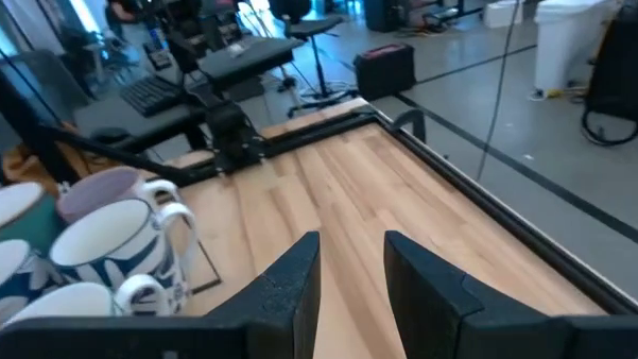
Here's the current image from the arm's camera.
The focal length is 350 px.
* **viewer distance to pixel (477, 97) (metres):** 2.83
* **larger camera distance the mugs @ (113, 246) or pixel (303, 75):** pixel (303, 75)
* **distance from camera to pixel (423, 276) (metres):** 0.07
